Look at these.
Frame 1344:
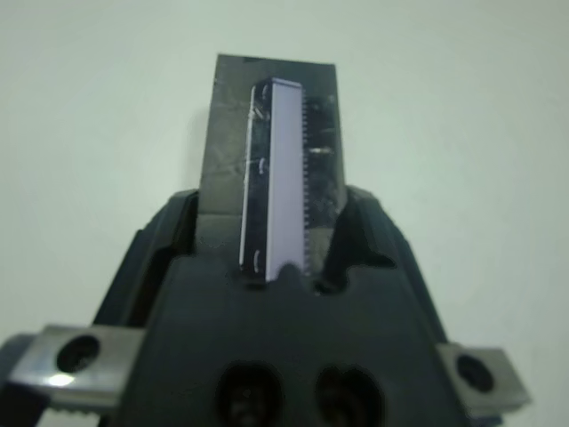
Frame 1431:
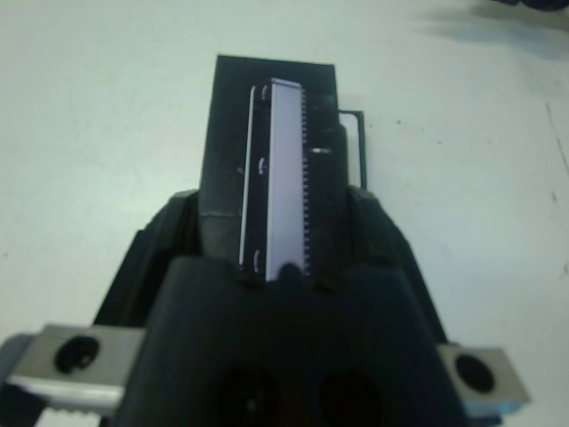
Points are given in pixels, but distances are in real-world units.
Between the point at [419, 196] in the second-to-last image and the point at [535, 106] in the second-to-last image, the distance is 141 mm.
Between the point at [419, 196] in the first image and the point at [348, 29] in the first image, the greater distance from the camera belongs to the point at [348, 29] in the first image.
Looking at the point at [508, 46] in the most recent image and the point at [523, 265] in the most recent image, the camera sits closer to the point at [523, 265] in the most recent image.
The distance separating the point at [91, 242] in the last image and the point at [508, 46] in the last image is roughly 351 mm.
